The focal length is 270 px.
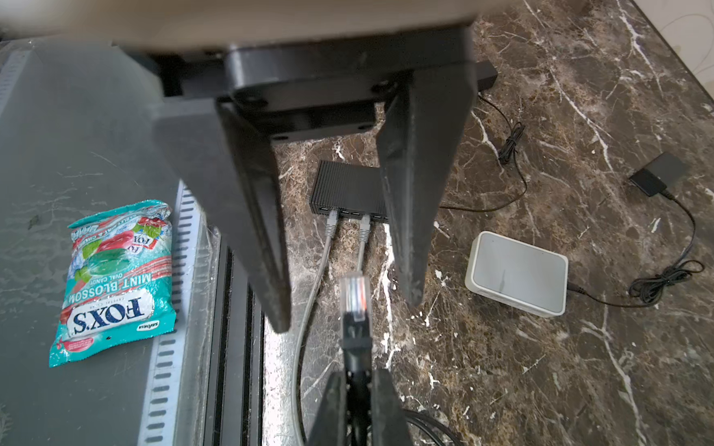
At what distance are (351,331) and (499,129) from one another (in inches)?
17.01

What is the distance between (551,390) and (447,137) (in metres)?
0.330

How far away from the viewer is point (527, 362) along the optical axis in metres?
0.297

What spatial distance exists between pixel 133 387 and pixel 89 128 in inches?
15.65

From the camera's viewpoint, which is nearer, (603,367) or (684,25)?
(603,367)

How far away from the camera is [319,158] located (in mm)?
415

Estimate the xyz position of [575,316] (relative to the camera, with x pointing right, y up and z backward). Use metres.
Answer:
(0.255, -0.102, -0.314)

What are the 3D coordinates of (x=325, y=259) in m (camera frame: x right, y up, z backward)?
(-0.040, -0.044, -0.349)

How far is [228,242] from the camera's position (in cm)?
8.8

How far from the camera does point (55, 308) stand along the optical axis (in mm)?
339

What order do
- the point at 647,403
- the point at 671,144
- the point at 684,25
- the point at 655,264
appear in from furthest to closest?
the point at 684,25 → the point at 671,144 → the point at 655,264 → the point at 647,403

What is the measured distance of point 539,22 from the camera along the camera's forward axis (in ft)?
1.691

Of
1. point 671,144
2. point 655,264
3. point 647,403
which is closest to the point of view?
point 647,403

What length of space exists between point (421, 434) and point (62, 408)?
0.386m

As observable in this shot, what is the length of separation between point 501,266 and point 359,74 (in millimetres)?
306

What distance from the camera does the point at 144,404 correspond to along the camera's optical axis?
294 mm

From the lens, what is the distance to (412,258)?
102mm

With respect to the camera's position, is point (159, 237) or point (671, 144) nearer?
point (159, 237)

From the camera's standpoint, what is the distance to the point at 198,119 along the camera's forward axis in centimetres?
7.4

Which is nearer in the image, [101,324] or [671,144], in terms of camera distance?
[101,324]

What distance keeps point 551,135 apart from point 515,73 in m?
0.127

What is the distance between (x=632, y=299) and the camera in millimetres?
319

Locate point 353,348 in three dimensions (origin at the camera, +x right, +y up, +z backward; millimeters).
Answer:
(-1, -40, -93)
